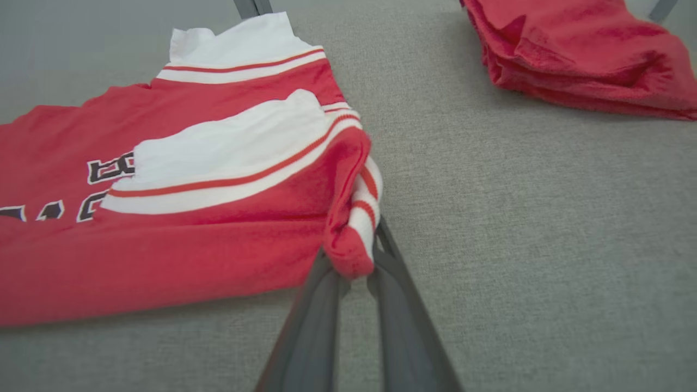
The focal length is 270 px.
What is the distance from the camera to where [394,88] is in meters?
0.216

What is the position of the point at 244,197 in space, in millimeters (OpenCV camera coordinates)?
(-60, 1, 158)

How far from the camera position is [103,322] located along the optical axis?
155 millimetres

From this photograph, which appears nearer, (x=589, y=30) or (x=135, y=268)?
(x=135, y=268)

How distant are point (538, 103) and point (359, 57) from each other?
15.0cm

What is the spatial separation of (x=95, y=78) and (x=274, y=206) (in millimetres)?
322

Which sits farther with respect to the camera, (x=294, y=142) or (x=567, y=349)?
(x=294, y=142)

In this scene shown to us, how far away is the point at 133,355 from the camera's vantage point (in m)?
0.145

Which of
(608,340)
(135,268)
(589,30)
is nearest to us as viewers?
(608,340)

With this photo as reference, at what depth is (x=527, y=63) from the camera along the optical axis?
6.15 inches

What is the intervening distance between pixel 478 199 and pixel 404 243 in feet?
0.173

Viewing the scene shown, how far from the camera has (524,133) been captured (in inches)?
7.12

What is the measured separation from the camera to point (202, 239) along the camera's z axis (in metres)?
0.148

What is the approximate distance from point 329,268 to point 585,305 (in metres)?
0.141

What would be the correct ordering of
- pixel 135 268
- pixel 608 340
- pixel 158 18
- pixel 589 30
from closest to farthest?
pixel 608 340 → pixel 135 268 → pixel 589 30 → pixel 158 18

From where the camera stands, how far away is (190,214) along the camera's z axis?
15.7cm

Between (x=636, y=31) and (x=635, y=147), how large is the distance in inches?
3.59

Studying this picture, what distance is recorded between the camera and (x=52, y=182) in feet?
0.644

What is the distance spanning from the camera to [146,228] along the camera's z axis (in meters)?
0.152

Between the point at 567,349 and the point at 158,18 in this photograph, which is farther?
the point at 158,18

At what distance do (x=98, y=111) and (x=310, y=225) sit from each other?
234mm

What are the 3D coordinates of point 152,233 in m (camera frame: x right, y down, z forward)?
(-0.109, 0.022, 0.150)

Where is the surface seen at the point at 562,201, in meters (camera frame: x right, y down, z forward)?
(0.127, 0.004, 0.156)
